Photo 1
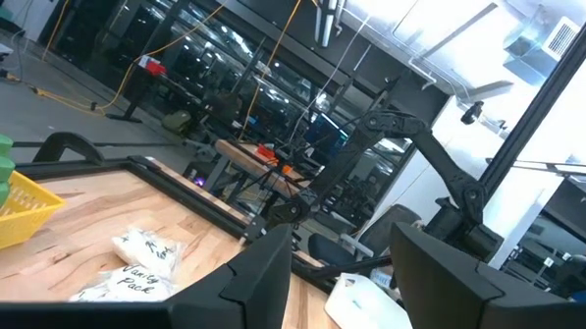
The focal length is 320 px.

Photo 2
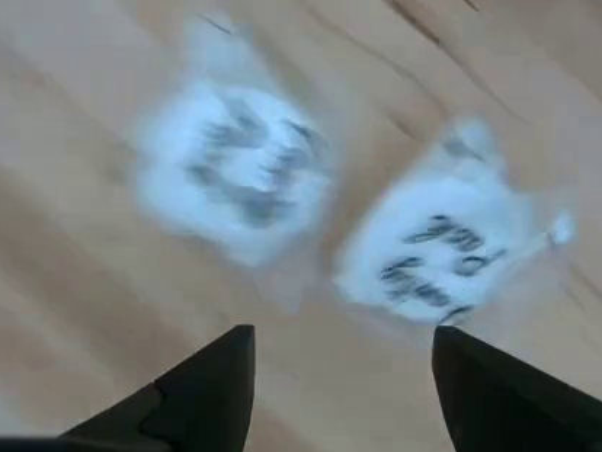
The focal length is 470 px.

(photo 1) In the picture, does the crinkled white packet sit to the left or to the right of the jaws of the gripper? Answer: left
